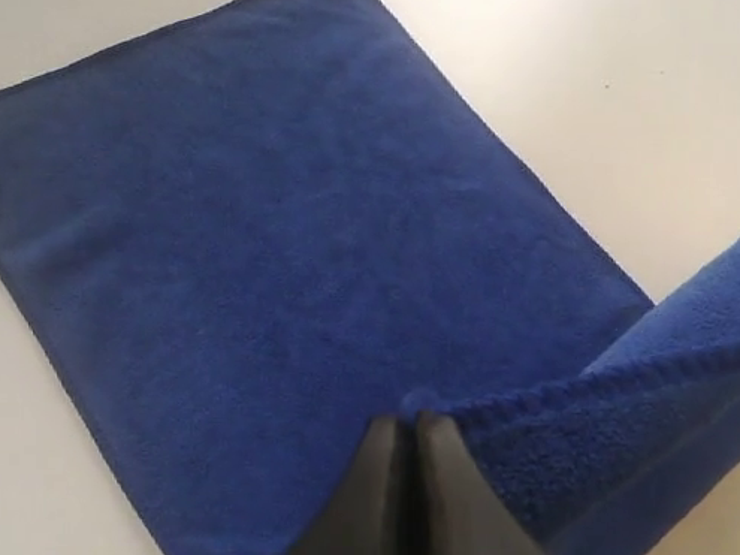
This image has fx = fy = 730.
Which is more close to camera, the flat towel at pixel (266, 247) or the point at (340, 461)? The point at (340, 461)
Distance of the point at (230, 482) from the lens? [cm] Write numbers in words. Thirty-five centimetres
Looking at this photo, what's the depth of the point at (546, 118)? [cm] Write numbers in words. Forty-five centimetres
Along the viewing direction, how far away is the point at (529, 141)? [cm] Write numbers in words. Forty-four centimetres
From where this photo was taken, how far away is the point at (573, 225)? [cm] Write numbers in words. Forty-two centimetres
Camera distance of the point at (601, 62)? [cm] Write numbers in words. Forty-eight centimetres
